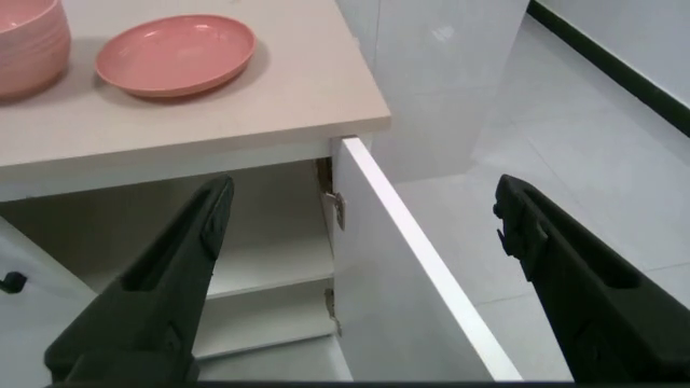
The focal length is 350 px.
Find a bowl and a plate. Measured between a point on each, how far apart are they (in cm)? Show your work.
Bowl: at (35, 28), depth ≈ 32.1 cm
Plate: at (180, 54), depth ≈ 40.4 cm
Gap in the image plane ≈ 9.7 cm
Depth gap = 40.4 - 32.1 = 8.3 cm
Distance = sqrt(gap in the image plane^2 + depth gap^2) = sqrt(9.7^2 + 8.3^2) = 12.8 cm
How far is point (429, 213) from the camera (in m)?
1.184
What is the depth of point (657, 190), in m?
1.251
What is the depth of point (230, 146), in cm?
31.8
